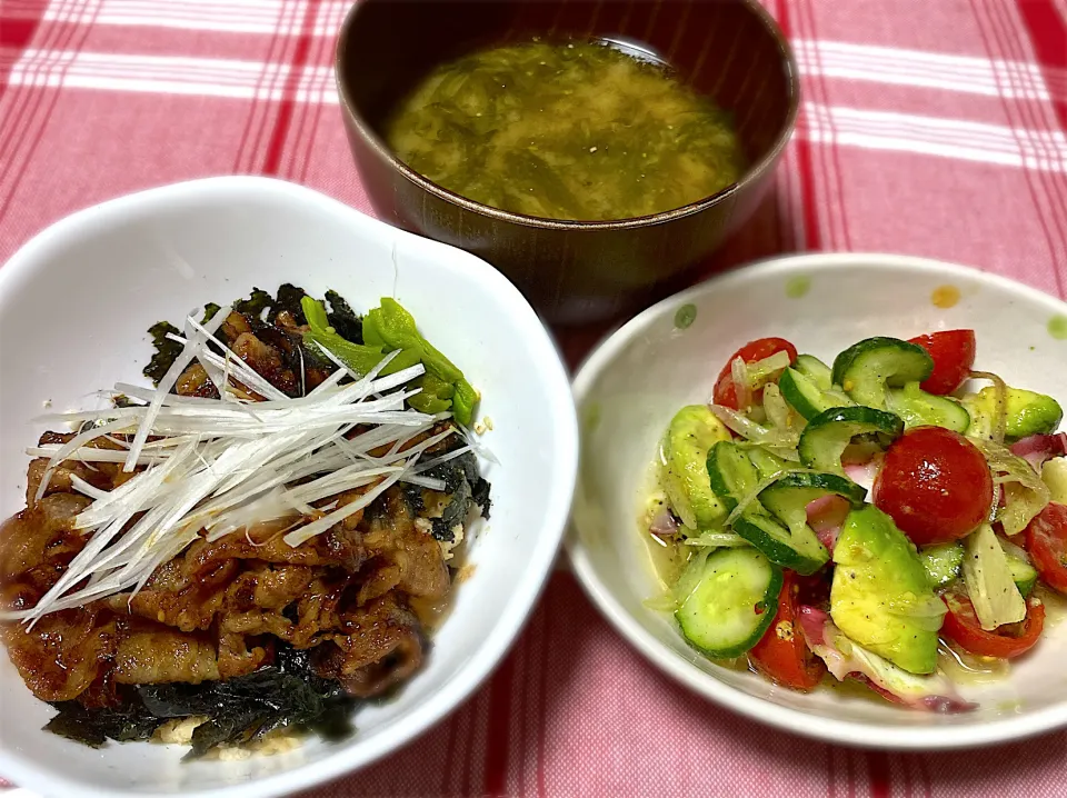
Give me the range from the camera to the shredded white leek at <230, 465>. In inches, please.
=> It's about 9.2 inches away.
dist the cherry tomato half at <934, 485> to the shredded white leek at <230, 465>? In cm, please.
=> Estimated: 15.8 centimetres.
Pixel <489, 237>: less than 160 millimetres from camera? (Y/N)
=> N
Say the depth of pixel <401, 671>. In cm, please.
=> Somewhere near 22.8 centimetres.
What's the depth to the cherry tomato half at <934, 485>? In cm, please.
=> Looks like 24.8 centimetres.
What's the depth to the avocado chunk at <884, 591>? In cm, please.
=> Roughly 24.2 centimetres.
